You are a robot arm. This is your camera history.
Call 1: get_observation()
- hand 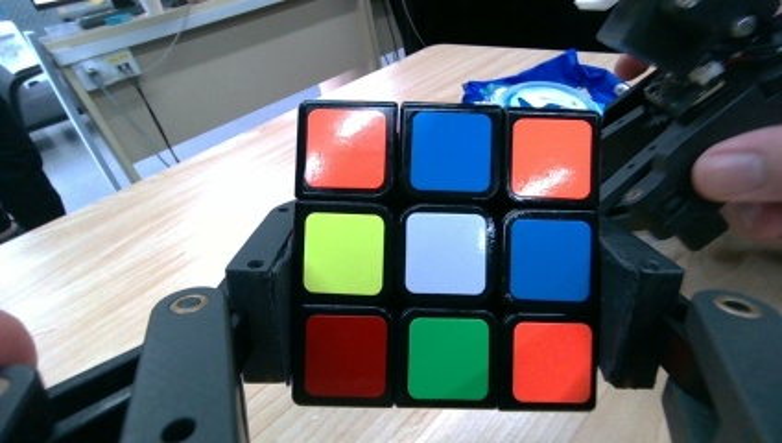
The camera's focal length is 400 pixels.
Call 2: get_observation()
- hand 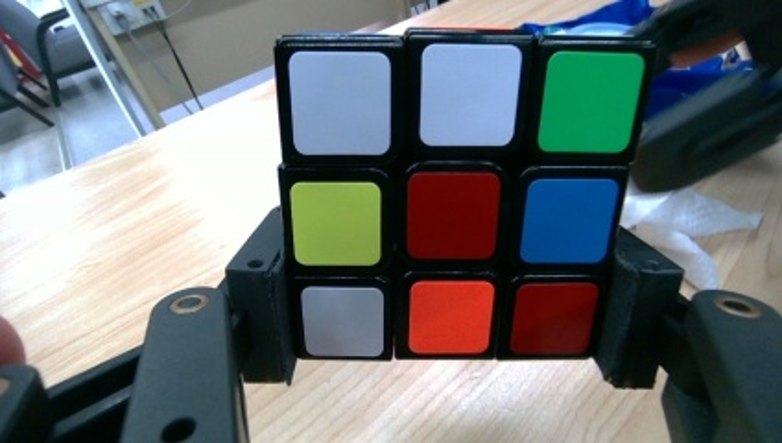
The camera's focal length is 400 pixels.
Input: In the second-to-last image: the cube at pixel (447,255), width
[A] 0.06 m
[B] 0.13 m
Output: A
